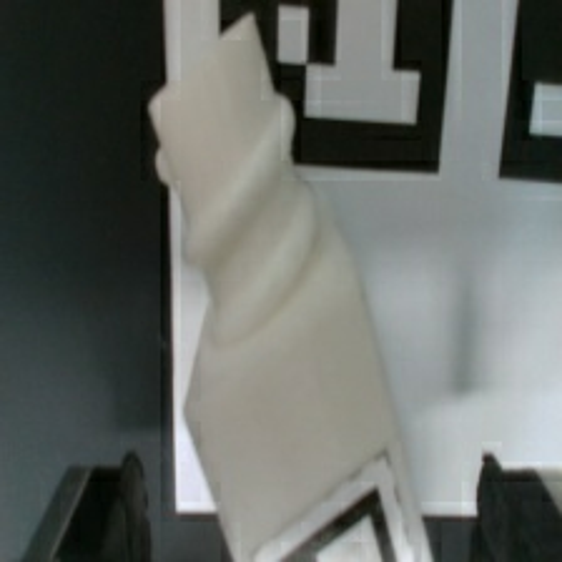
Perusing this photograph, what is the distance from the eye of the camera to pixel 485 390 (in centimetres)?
9.8

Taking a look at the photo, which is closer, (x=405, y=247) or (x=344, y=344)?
(x=344, y=344)

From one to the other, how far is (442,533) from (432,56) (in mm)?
68

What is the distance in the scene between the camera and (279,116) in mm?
67

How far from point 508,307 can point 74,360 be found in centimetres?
10.2

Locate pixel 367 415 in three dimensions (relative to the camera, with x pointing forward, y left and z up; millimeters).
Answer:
(65, -14, -13)

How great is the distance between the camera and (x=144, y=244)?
0.289ft

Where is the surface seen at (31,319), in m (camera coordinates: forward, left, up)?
(0.089, 0.057, -0.005)

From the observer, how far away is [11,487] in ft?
0.317

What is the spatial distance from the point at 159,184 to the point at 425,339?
6.5 cm

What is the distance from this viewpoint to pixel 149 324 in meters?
0.091

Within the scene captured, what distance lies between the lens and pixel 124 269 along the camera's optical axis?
0.291ft

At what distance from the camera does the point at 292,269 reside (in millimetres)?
64

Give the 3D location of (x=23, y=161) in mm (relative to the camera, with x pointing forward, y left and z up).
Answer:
(83, 55, 14)

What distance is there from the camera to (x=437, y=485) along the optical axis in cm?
10.2

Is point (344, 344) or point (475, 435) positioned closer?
point (344, 344)

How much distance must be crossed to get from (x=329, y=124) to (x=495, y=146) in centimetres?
3.7

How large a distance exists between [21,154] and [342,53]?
6.8cm

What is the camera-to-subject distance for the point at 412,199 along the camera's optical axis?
0.089m

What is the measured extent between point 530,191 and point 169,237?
82 millimetres
